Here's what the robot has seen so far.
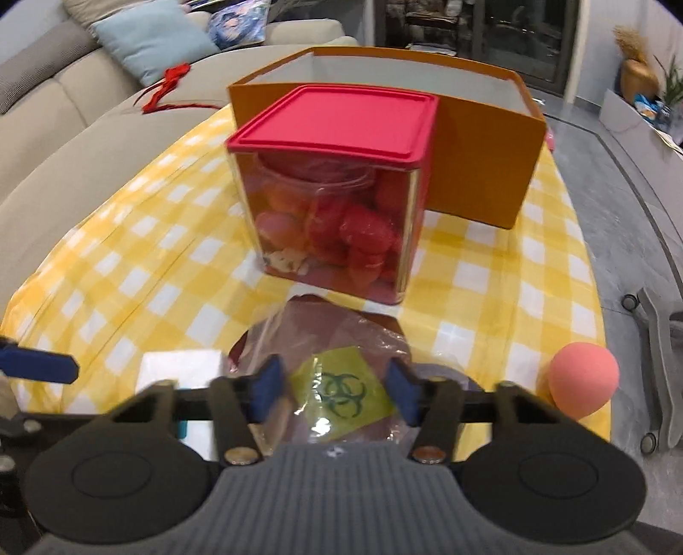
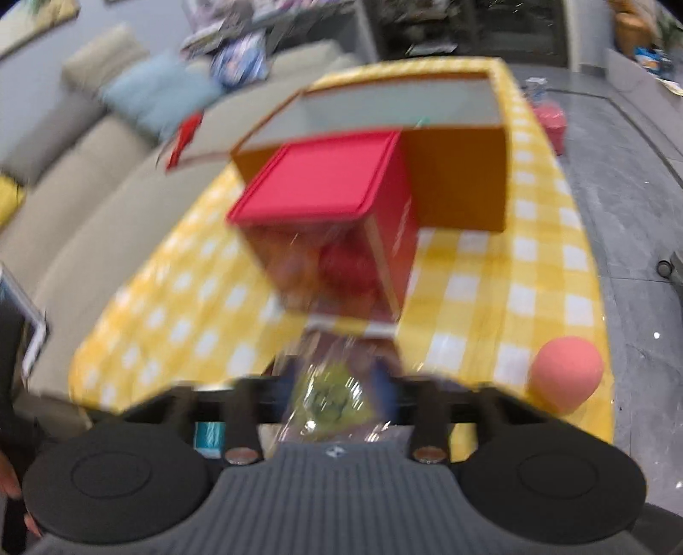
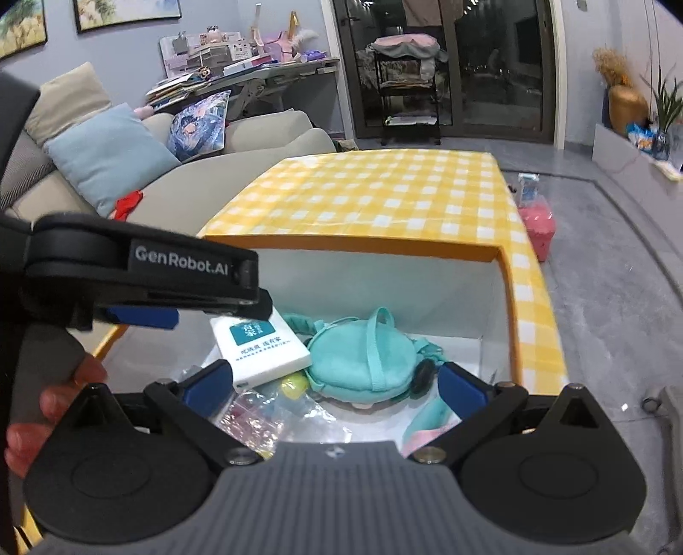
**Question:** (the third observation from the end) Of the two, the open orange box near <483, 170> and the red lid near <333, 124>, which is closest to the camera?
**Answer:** red lid

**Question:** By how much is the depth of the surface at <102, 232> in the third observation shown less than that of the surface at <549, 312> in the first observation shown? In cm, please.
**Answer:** 14.1

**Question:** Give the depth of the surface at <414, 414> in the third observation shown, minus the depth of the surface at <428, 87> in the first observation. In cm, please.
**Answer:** -11.6

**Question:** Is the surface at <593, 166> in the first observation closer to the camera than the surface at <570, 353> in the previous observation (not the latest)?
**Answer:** No.

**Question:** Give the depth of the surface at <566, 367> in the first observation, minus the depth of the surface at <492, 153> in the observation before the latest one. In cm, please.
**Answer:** -7.1

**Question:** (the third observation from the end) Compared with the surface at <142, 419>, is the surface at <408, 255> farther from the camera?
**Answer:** Yes.

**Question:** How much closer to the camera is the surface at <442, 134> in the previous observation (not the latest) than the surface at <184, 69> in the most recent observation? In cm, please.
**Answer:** 115.4

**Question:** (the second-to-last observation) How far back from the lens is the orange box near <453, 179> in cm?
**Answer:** 26.1

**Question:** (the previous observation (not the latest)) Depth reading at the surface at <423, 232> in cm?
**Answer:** 32.1

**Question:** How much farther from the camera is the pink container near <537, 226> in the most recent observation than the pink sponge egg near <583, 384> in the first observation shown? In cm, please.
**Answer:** 73.0

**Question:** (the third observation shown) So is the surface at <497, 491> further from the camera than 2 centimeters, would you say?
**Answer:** Yes.

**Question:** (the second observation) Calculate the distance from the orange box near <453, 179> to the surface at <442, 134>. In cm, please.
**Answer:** 4.6

